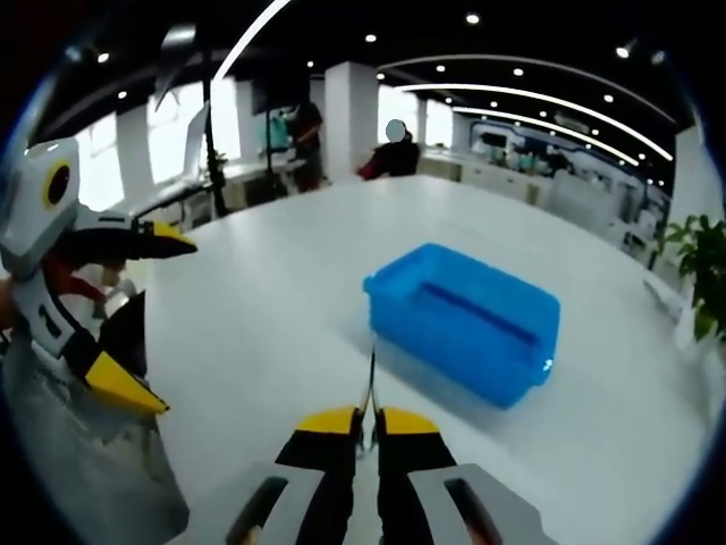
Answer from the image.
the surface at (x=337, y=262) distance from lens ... 35 cm.
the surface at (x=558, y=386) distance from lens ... 16 cm.
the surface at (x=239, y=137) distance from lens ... 315 cm.
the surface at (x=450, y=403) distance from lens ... 17 cm.
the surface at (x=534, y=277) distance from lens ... 32 cm.
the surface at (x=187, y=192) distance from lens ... 51 cm.
